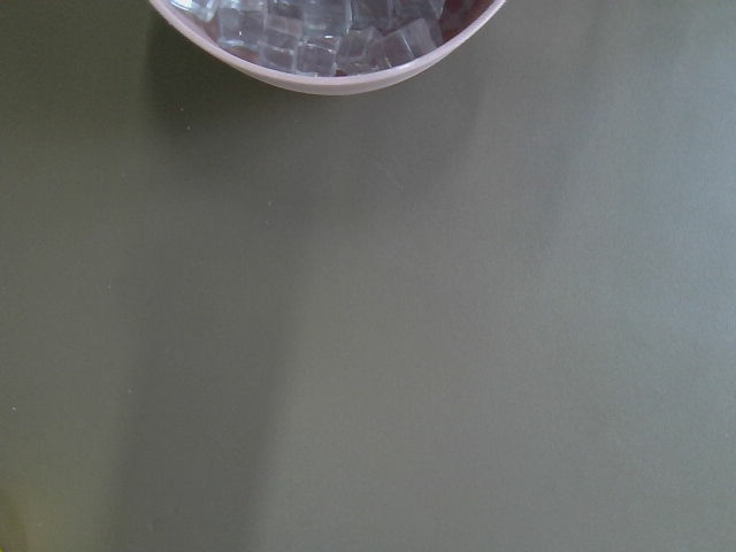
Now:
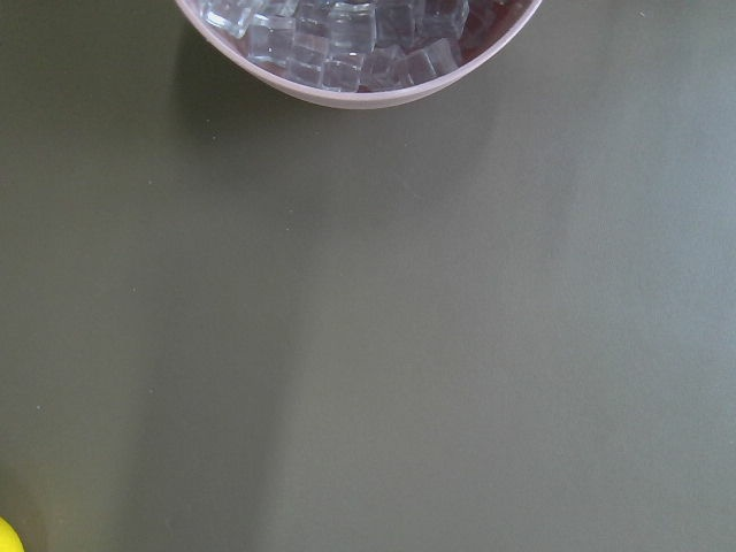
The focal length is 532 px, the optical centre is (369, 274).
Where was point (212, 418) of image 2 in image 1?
[192, 417]
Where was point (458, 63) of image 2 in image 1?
[438, 44]
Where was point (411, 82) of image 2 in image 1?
[388, 65]
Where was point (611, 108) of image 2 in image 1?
[601, 91]
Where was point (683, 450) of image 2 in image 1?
[677, 443]
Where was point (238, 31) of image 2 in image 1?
[207, 14]
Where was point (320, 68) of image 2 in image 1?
[293, 52]
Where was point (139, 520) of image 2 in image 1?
[120, 522]
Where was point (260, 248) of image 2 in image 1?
[238, 242]
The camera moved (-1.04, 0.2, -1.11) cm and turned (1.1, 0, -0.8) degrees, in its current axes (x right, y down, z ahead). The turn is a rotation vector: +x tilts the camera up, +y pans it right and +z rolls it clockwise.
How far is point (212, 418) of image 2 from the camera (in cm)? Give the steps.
Same point in image 1: (192, 417)
Lens distortion: small
Corrected for the turn = (192, 417) rotated by (-1.1, 0, 0.8) degrees = (189, 426)
Disparity in x = 189 - 212 = -23 px
Pixels from centre = 189 - 369 = -180 px
Depth = (focal length * move right - pixels from centre * move ahead) / disparity = (532 * (-1.04) - (-180) * (-1.11)) / (-23) = (-553.28 - 199.8) / (-23) = -753.08 / (-23) = 32.7 cm
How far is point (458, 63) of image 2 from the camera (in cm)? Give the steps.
Same point in image 1: (438, 44)
Lens distortion: small
Corrected for the turn = (438, 44) rotated by (-1.1, 0, 0.8) degrees = (441, 57)
Disparity in x = 441 - 458 = -17 px
Pixels from centre = 441 - 369 = 72 px
Depth = (focal length * move right - pixels from centre * move ahead) / disparity = (532 * (-1.04) - 72 * (-1.11)) / (-17) = (-553.28 - (-79.92)) / (-17) = -473.36 / (-17) = 27.8 cm
